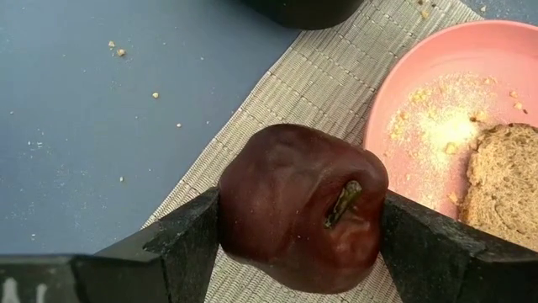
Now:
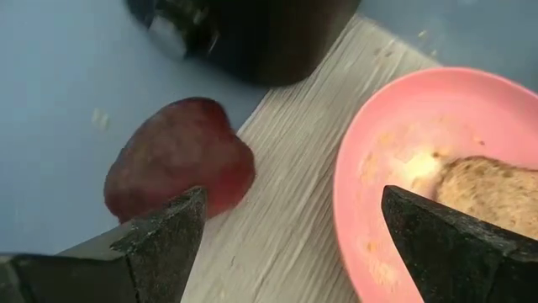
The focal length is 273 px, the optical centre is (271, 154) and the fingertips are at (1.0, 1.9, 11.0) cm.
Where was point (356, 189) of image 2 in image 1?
[385, 147]
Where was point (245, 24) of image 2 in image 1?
out of view
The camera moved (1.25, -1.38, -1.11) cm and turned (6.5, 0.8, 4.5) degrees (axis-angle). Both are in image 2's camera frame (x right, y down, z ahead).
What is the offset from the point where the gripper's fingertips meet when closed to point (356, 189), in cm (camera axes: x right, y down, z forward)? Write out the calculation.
In image 1: (385, 147)
Lens distortion: small
With the camera's turn undone = (385, 147) rotated by (-6.5, -0.8, -4.5) degrees = (381, 169)
Parallax in x = 381 - 356 = 25 px
Pixels from centre = 381 - 271 = 110 px
Depth = (focal length * move right - pixels from centre * move ahead) / parallax = (273 * 1.25 - 110 * (-1.11)) / 25 = (341.25 - (-122.1)) / 25 = 463.35 / 25 = 18.5 cm
Right of the camera = (x - centre x) * depth / focal length = (356 - 271) * 18.5 / 273 = 5.8 cm
Down from the camera = (y - centre y) * depth / focal length = (189 - 154) * 18.5 / 273 = 2.4 cm
Offset = (right, down, depth) - fingertips = (5.8, 2.4, 18.5) - (1.0, 1.9, 11.0) = (4.8, 0.5, 7.5) cm
Between the fingers? no
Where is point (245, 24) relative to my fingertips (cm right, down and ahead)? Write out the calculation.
In image 1: out of view, so can't triangulate
Estimated depth ~ 13.3 cm
Right of the camera = (x - centre x) * depth / focal length = (245 - 271) * 13.3 / 273 = -1.3 cm
Down from the camera = (y - centre y) * depth / focal length = (24 - 154) * 13.3 / 273 = -6.3 cm
Offset = (right, down, depth) - fingertips = (-1.3, -6.3, 13.3) - (1.0, 1.9, 11.0) = (-2.3, -8.2, 2.3) cm
Between the fingers? no
